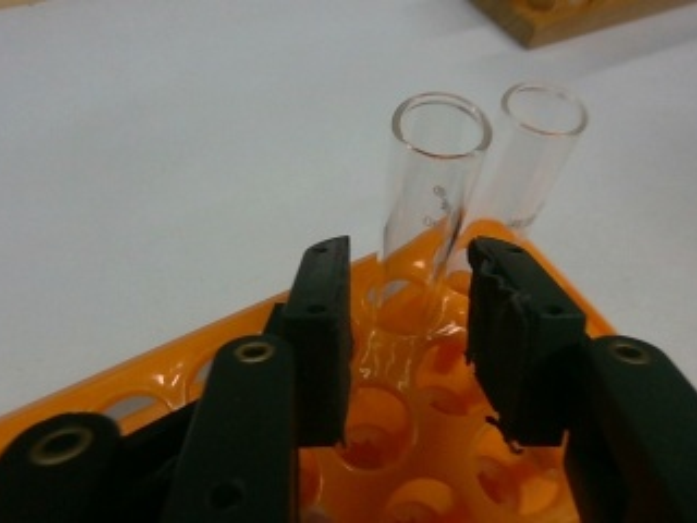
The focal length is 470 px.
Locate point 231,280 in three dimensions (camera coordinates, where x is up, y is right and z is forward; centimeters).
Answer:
(-0.7, -4.3, 17.9)

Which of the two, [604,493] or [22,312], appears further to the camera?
[22,312]

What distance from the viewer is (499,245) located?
9.4 cm

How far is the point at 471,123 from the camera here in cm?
6.4

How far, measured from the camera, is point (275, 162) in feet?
0.706

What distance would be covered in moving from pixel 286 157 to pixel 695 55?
0.253 meters

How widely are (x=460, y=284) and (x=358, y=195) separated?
10.7 centimetres

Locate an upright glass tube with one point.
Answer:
(430, 184)

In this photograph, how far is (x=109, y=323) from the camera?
6.65 inches

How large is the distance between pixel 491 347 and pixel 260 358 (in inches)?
1.63

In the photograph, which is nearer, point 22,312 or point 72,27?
point 22,312

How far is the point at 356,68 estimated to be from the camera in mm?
257

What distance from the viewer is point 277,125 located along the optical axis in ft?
0.753

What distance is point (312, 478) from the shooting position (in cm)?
9.5

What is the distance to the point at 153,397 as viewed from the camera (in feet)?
0.343

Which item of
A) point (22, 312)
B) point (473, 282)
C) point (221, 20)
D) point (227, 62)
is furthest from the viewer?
point (221, 20)

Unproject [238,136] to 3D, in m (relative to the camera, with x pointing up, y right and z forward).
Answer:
(0.059, -0.051, 0.225)

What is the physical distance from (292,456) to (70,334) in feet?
0.470
